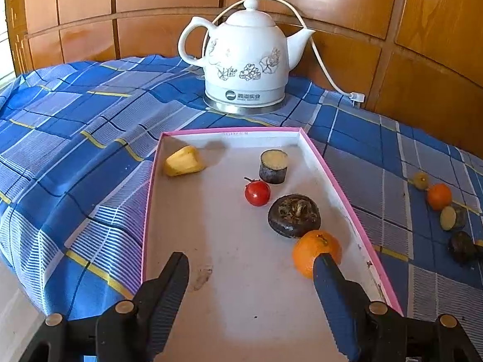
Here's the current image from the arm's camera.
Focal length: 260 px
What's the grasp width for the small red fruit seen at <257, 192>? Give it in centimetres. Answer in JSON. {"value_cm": 2.6}
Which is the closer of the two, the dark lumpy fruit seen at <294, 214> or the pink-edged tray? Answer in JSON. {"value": "pink-edged tray"}
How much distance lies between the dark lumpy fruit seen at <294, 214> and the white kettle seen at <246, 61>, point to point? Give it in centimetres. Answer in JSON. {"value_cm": 25.8}
